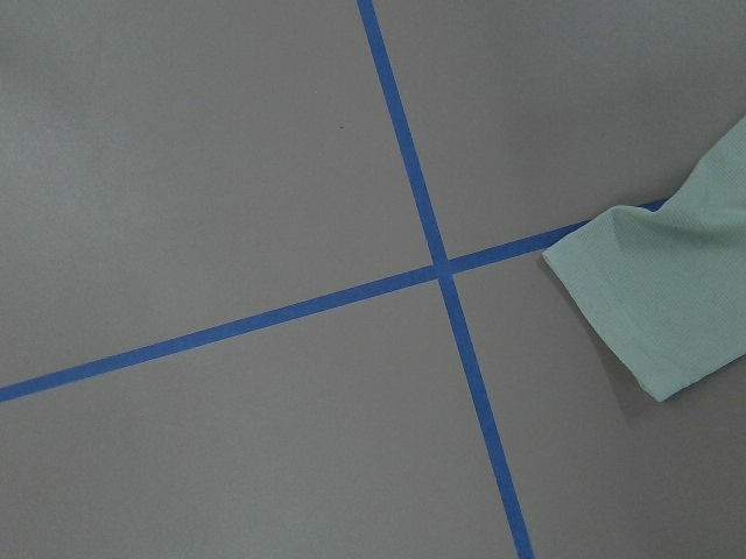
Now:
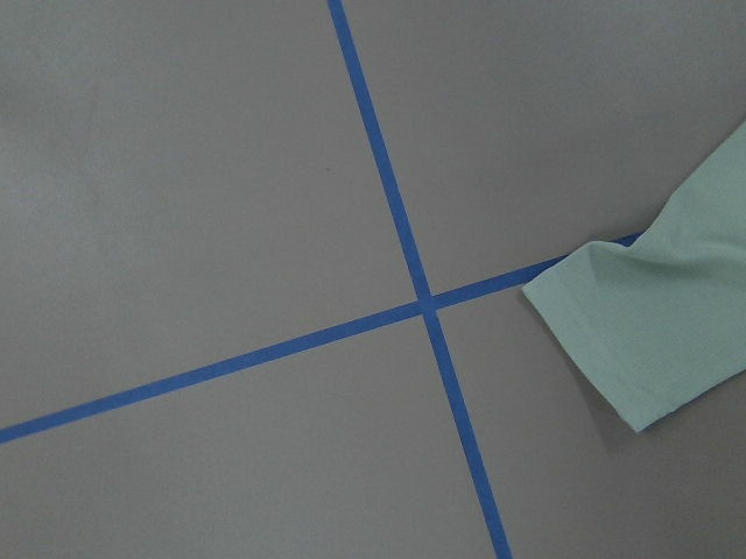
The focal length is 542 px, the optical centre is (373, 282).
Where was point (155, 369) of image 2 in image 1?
[159, 331]
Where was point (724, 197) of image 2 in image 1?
out of view
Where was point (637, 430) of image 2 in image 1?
[658, 400]
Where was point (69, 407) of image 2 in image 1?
[69, 369]
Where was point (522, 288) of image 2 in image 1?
[543, 253]
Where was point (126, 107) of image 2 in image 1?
[131, 59]
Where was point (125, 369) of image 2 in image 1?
[128, 331]
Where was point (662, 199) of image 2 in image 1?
[690, 163]
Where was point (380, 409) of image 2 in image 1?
[392, 375]
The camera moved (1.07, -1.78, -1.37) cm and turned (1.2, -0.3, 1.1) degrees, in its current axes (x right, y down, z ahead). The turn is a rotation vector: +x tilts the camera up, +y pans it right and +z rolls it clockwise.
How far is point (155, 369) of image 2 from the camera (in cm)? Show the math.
Same point in image 1: (159, 331)
Lens distortion: small
Corrected for the turn = (159, 331) rotated by (-1.2, 0.3, -1.1) degrees = (163, 346)
Parallax in y = 346 − 369 = -23 px
Pixels from centre = 346 − 282 = 64 px
Depth = (focal length × move down − pixels from centre × move ahead) / parallax = (542 × (-1.78) − 64 × (-1.37)) / (-23) = (-964.76 − (-87.68)) / (-23) = -877.08 / (-23) = 38.1 cm
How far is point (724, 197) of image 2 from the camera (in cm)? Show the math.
Same point in image 1: out of view, so can't triangulate
Depth ≈ 36.0 cm
